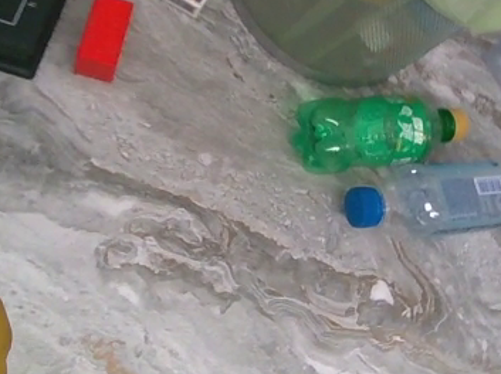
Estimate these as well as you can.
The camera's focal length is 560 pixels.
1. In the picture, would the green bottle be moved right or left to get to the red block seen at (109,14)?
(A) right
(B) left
(B)
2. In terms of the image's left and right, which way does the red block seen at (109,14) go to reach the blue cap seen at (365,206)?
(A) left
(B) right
(B)
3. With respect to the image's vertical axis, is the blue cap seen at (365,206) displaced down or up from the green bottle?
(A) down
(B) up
(A)
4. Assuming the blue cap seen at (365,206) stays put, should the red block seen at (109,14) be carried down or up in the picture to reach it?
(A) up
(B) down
(B)
